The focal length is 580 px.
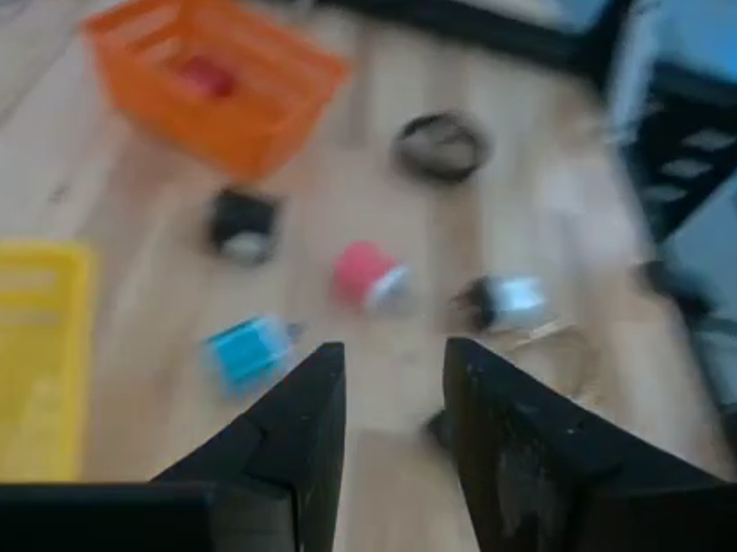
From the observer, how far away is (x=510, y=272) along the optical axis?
1.320 ft

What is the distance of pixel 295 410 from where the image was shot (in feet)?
0.245

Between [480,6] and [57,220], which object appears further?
[480,6]

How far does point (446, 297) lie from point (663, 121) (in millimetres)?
438

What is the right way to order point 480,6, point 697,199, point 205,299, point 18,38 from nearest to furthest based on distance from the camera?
point 205,299, point 18,38, point 480,6, point 697,199

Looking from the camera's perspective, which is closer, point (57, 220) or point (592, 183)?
point (57, 220)

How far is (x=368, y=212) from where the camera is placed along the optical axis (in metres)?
0.401

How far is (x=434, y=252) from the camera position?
0.393 metres

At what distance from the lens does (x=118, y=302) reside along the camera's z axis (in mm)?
304

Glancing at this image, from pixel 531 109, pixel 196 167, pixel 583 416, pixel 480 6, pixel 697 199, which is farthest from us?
pixel 697 199

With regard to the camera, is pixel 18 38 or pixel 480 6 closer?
pixel 18 38

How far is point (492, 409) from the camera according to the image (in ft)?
0.265

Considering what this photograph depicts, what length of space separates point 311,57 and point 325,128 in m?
0.055

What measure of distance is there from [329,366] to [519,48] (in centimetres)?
59.4

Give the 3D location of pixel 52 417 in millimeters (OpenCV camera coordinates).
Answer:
(-144, 65, 256)

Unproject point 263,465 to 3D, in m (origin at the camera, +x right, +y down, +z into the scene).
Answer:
(-0.011, 0.020, 0.061)

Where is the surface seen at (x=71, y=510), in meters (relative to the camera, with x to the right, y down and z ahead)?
(-0.018, 0.014, 0.034)

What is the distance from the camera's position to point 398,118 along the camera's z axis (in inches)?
19.08

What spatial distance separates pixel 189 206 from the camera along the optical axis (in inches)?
14.17

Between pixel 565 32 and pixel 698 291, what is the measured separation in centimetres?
35.3

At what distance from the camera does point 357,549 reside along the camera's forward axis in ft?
0.854

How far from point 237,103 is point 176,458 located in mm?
278

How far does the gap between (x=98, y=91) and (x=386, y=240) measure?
233 mm
